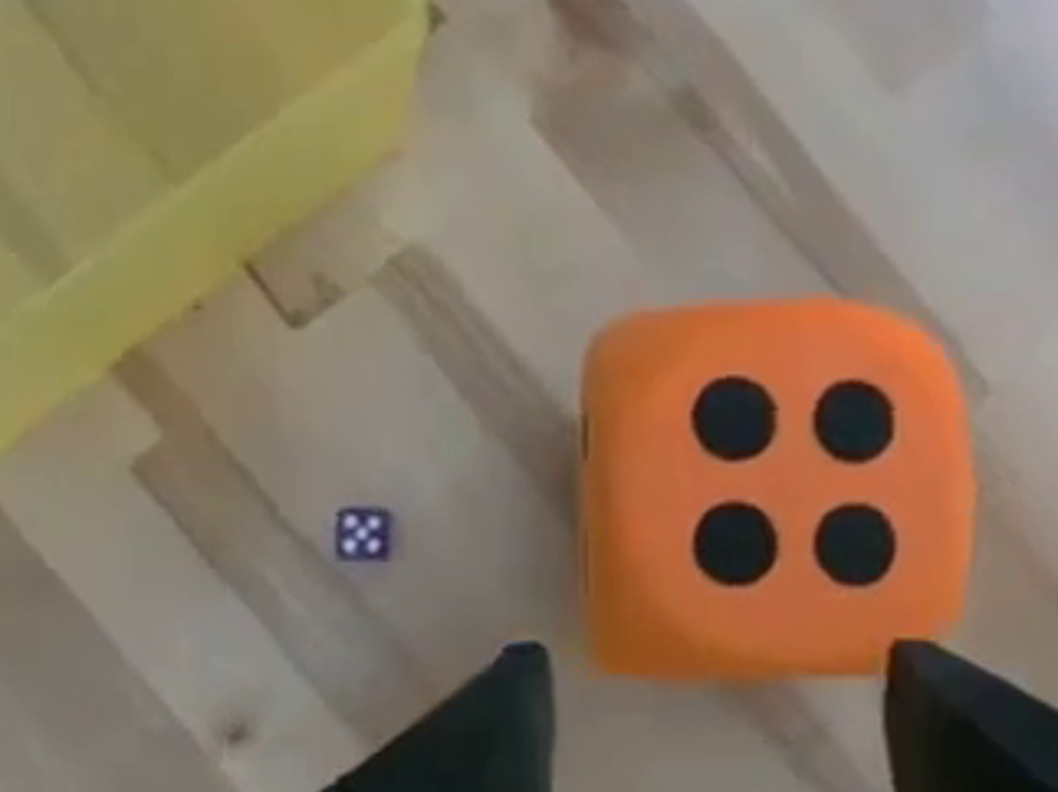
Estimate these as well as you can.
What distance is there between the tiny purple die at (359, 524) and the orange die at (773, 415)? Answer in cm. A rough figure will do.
It's about 12cm.
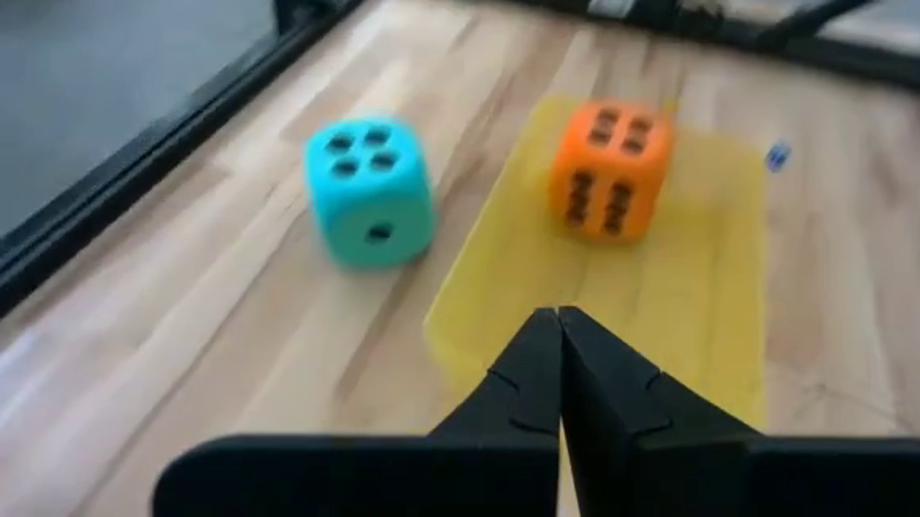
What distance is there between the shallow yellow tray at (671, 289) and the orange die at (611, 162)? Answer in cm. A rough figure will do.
It's about 11cm.
